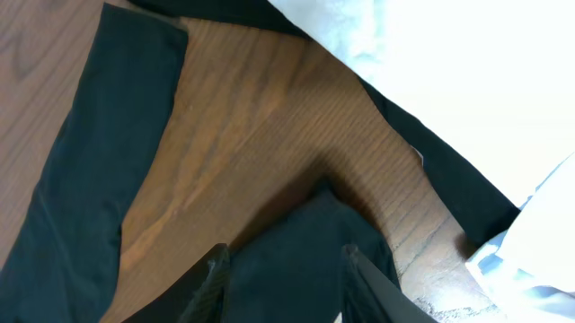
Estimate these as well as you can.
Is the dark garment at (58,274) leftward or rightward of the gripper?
Left.
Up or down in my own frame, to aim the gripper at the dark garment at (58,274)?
Down.
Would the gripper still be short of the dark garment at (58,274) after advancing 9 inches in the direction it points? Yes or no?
No.
